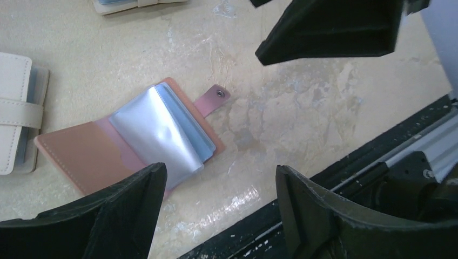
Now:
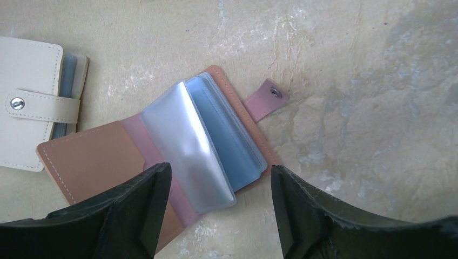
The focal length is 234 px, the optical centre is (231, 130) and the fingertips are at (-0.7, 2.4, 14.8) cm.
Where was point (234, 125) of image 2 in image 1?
[191, 121]
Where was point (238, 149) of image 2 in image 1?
[196, 137]
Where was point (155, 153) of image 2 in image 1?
[126, 146]
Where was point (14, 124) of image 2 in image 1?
out of view
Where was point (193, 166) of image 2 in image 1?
[168, 152]
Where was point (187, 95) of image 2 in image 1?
[158, 98]
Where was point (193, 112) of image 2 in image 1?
[164, 110]
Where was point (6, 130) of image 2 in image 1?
out of view
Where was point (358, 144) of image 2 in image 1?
[271, 128]
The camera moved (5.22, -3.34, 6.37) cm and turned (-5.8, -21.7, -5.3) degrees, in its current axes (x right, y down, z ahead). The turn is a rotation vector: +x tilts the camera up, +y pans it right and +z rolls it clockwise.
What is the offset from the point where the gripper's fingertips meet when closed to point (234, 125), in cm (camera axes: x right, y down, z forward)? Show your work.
In image 1: (191, 121)
Lens distortion: small
Without the rotation = (191, 121) rotated by (5.8, 21.7, 5.3) degrees = (283, 97)
Shift in x = 283 − 234 = 49 px
Pixels from centre = 283 − 231 = 52 px
Depth = (focal length × move right − pixels from centre × move ahead) ÷ shift = (234 × 5.22 − 52 × 6.37) ÷ 49 = (1221.48 − 331.24) ÷ 49 = 890.24 ÷ 49 = 18.2 cm
Right of the camera = (x − centre x) × depth ÷ focal length = (234 − 231) × 18.2 ÷ 234 = 0.2 cm
Down from the camera = (y − centre y) × depth ÷ focal length = (125 − 130) × 18.2 ÷ 234 = -0.4 cm
From the fingertips = (right, down, depth) − fingertips = (0.2, -0.4, 18.2) − (-0.7, 2.4, 14.8) = (0.9, -2.8, 3.4) cm
Between the fingers? no
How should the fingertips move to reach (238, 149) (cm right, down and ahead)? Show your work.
In image 1: (196, 137)
Lens distortion: small
Without the rotation = (196, 137) rotated by (5.8, 21.7, 5.3) degrees = (286, 114)
Shift in x = 286 − 238 = 48 px
Pixels from centre = 286 − 231 = 55 px
Depth = (focal length × move right − pixels from centre × move ahead) ÷ shift = (234 × 5.22 − 55 × 6.37) ÷ 48 = (1221.48 − 350.35) ÷ 48 = 871.13 ÷ 48 = 18.1 cm
Right of the camera = (x − centre x) × depth ÷ focal length = (238 − 231) × 18.1 ÷ 234 = 0.5 cm
Down from the camera = (y − centre y) × depth ÷ focal length = (149 − 130) × 18.1 ÷ 234 = 1.5 cm
From the fingertips = (right, down, depth) − fingertips = (0.5, 1.5, 18.1) − (-0.7, 2.4, 14.8) = (1.2, -0.9, 3.3) cm
Between the fingers? no
